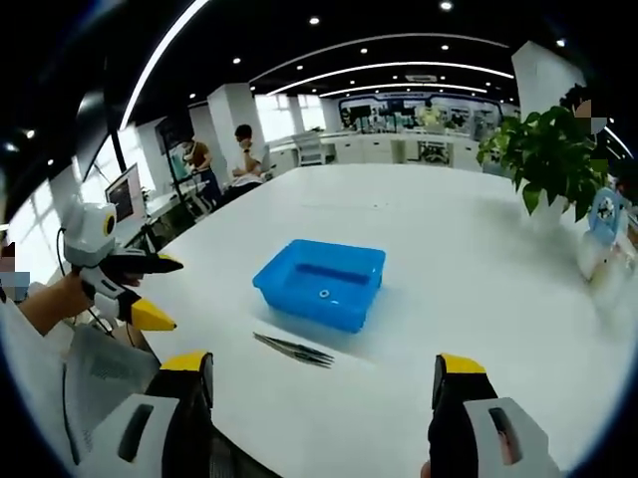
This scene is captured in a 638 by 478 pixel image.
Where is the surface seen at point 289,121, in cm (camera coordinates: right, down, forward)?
(-91.2, -371.8, 508.7)

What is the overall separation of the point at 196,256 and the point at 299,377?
46.3cm

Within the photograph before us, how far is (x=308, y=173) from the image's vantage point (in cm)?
101.9

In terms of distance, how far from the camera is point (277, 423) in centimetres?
16.9

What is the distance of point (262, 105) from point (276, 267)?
562.3 cm

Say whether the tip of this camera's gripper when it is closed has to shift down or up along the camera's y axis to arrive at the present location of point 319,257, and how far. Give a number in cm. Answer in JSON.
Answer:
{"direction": "up", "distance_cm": 5.5}

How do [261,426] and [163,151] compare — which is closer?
[261,426]

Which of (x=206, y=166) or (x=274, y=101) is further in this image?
(x=274, y=101)

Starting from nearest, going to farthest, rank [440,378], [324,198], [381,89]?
[440,378] < [324,198] < [381,89]

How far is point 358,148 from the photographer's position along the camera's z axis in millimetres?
2420

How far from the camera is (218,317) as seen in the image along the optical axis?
31.7 centimetres

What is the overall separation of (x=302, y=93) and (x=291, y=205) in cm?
637.1

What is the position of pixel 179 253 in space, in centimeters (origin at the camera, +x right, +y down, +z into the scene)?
(-44.9, 0.0, 56.0)

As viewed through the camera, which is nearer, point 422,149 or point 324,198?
point 324,198

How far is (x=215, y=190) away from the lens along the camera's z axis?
2.247 metres

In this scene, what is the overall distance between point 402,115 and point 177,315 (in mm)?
5445

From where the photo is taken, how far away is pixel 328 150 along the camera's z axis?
279.3 cm

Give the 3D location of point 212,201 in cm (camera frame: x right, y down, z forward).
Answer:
(-128.4, -61.0, 220.1)

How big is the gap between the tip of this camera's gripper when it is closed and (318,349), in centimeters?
13.5

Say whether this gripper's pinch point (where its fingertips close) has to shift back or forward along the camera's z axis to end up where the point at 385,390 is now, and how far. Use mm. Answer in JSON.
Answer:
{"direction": "forward", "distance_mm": 60}

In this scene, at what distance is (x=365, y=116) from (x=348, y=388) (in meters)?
5.384

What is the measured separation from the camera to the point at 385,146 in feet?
7.371

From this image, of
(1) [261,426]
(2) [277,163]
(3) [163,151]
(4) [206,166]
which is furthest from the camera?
(2) [277,163]

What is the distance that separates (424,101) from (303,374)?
574.6cm

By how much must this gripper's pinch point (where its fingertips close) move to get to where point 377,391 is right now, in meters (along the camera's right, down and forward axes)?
(0.056, 0.088, 0.061)

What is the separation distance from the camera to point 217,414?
17.6 centimetres

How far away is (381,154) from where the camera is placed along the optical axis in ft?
7.647
